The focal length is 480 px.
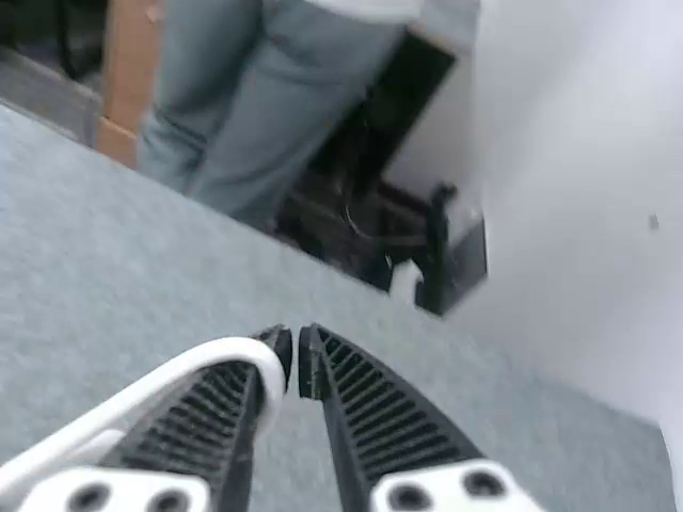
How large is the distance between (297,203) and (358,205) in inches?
9.00

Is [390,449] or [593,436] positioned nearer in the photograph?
[390,449]

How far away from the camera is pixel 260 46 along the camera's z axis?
739 mm

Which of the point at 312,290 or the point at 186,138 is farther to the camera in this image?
the point at 186,138

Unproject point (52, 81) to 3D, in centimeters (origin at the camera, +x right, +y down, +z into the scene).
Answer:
(-85.2, -50.5, 146.9)

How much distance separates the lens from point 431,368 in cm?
51.8

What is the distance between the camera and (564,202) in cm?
96.3

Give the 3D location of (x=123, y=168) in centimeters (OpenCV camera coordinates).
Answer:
(-23.3, -8.9, 53.6)

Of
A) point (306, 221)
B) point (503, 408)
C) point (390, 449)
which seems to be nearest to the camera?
point (390, 449)

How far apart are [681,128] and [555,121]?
0.386 m

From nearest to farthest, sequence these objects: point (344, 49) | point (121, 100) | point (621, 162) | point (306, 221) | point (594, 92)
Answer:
point (344, 49)
point (621, 162)
point (594, 92)
point (121, 100)
point (306, 221)

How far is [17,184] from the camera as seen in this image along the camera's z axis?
47.5cm

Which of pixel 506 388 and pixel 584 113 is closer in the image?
pixel 506 388

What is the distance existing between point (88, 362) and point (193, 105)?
21.88 inches

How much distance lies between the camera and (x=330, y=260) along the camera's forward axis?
142.9 cm

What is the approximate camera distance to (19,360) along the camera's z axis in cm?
37.4

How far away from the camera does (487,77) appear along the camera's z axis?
4.721ft

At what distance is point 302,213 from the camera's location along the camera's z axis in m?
1.511

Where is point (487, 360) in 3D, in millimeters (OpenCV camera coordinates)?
(173, 127, 555)

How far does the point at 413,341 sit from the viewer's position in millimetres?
532

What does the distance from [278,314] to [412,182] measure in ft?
4.190

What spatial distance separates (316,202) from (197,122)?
0.734m

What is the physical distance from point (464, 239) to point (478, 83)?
0.496 meters
